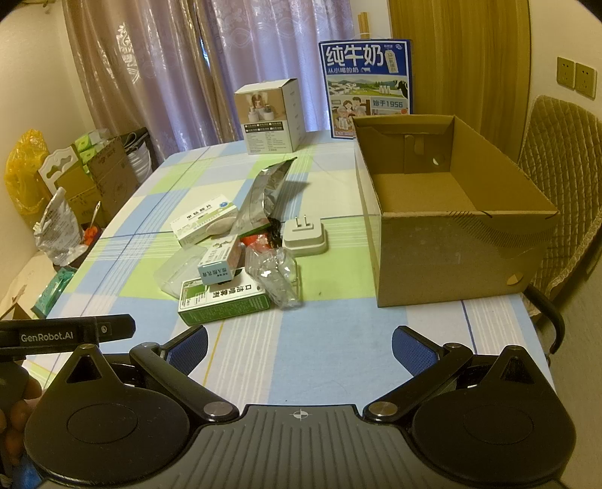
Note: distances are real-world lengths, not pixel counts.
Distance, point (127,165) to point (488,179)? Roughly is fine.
Best guess: 163 centimeters.
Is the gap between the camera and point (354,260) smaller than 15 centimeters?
No
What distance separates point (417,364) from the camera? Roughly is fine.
Depth: 10 centimeters.
